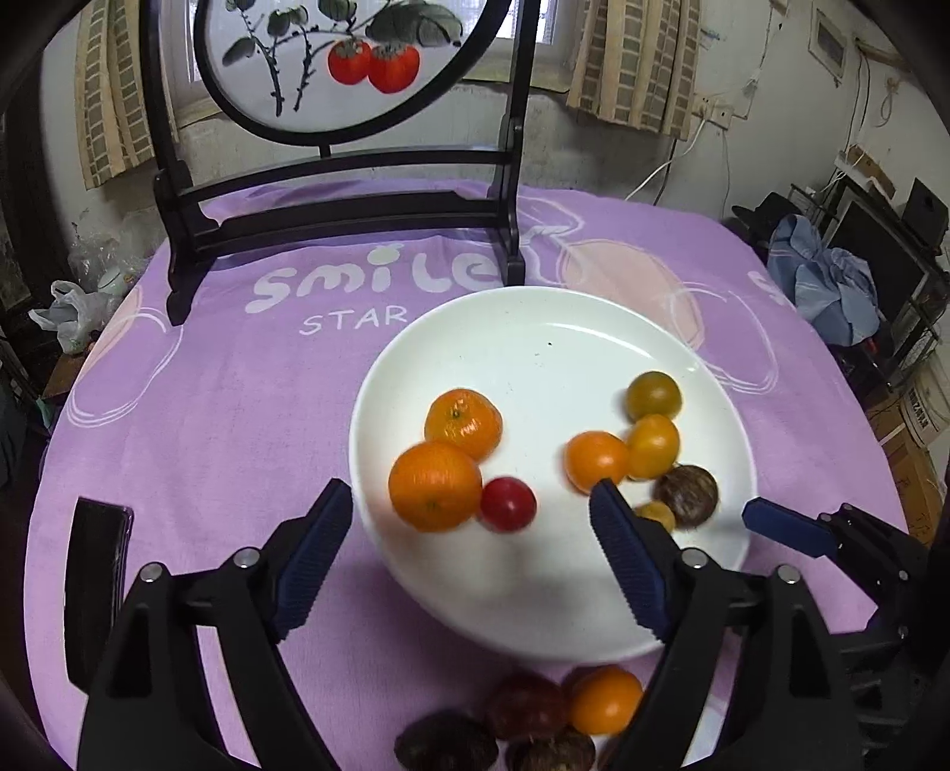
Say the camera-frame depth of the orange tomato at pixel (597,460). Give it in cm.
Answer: 18.4
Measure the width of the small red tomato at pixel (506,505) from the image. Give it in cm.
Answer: 2.9
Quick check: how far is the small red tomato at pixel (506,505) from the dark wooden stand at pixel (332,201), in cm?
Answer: 31.4
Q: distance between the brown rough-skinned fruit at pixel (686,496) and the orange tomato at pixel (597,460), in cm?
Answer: 6.3
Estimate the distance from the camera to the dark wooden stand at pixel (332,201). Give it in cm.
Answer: 30.4
